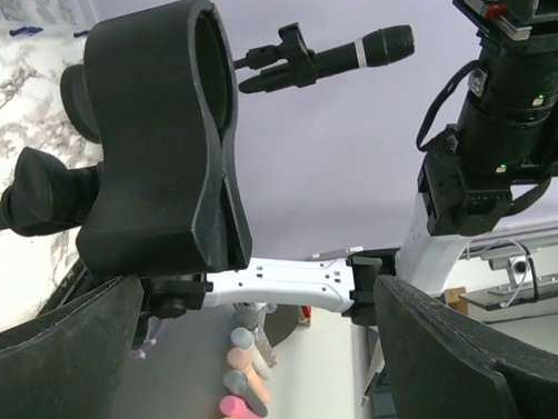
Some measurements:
(1) How far from the camera would you say the surface at (319, 192) is, in metres?
Solution: 0.828 meters
(2) How far from the camera would you say the surface at (334, 127) is, in metres?
Solution: 0.747 meters
(3) How far from the camera would you say the surface at (118, 159) is, in metres?
Solution: 0.144 meters
